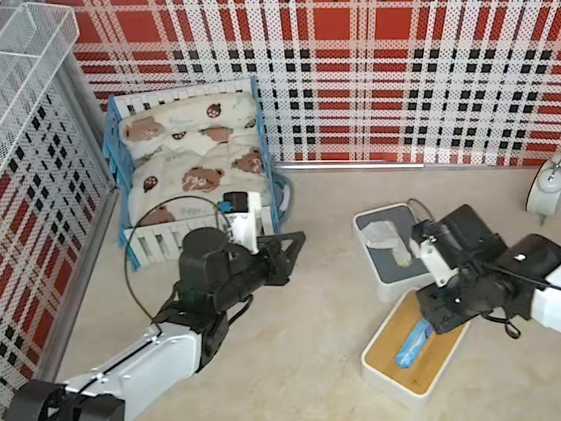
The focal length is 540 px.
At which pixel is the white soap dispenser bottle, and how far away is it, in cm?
(551, 186), 104.7 cm
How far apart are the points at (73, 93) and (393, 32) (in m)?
0.64
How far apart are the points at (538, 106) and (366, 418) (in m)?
0.74
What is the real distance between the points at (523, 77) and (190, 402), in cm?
88.5
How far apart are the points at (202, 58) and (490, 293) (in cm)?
78.0
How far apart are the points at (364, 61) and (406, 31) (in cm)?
10.5
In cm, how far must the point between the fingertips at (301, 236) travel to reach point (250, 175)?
29.7
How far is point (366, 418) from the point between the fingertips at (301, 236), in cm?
31.8
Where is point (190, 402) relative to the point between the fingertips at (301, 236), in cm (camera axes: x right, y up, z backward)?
-18.8, -27.7, -3.9
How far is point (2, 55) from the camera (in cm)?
80.7
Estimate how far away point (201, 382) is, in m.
0.92
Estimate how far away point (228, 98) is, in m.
1.10
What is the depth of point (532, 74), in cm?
110.5
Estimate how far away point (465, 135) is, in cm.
123.7
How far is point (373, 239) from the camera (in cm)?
101.0
